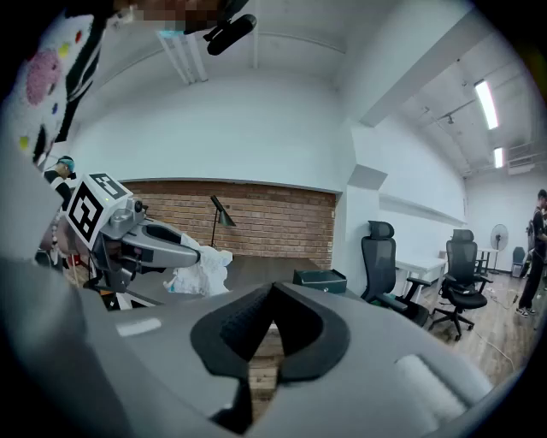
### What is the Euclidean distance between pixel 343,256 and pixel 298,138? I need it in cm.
119.7 cm

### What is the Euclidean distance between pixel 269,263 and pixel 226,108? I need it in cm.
160.8 cm

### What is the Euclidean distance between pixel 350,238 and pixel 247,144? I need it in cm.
128.7 cm

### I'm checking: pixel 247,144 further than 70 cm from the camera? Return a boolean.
True

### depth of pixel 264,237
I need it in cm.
121.8 cm

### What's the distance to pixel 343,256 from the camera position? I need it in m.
1.076 m

